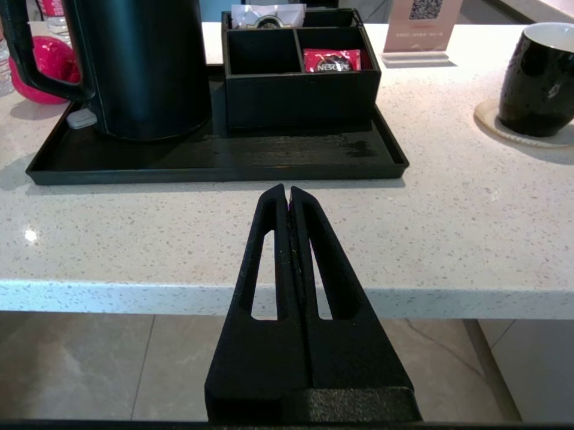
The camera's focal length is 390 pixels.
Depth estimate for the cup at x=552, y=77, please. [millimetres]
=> 406
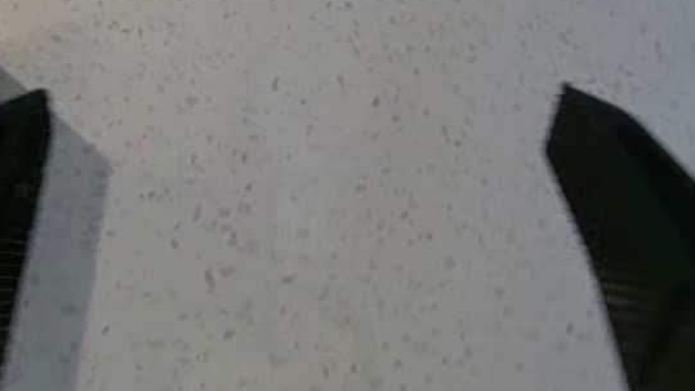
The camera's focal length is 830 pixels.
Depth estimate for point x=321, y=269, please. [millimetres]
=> 276
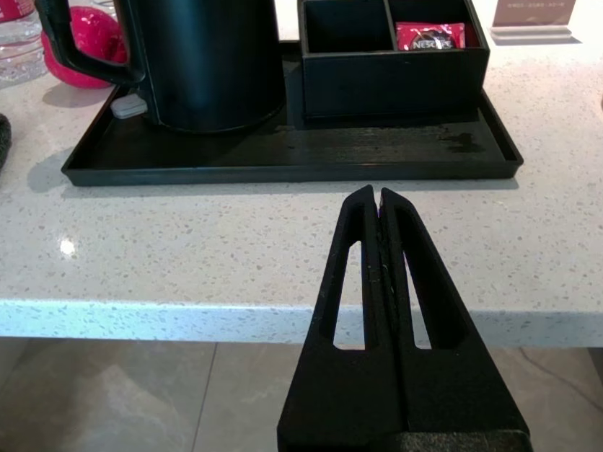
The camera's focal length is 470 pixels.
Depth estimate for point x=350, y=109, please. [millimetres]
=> 429
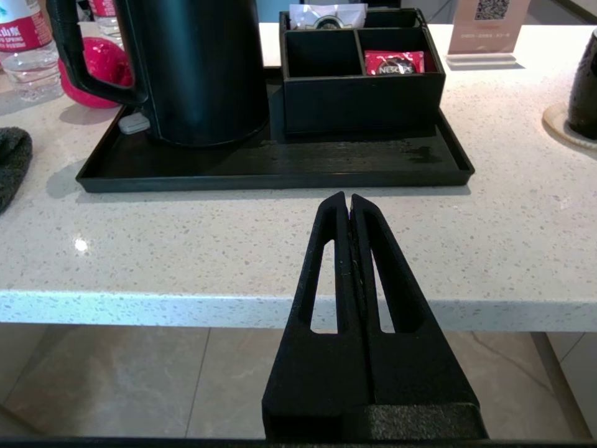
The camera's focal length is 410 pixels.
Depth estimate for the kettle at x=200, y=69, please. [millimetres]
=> 369
